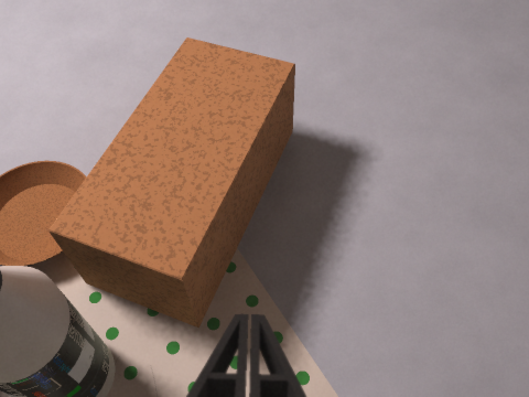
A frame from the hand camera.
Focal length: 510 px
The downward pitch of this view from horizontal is 56 deg.
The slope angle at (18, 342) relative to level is 63 deg.
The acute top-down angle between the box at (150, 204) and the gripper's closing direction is 69 deg.
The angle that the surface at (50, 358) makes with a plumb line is 0 deg.
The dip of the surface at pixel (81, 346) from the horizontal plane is 90 deg.
